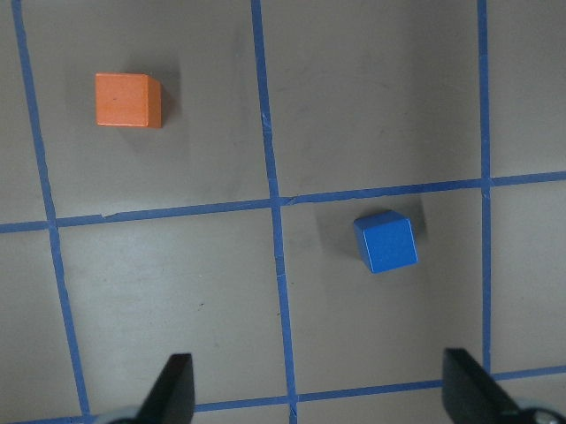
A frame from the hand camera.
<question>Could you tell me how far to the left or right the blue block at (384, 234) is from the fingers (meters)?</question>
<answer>right 0.087 m</answer>
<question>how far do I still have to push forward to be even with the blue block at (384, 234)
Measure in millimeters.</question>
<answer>255 mm</answer>
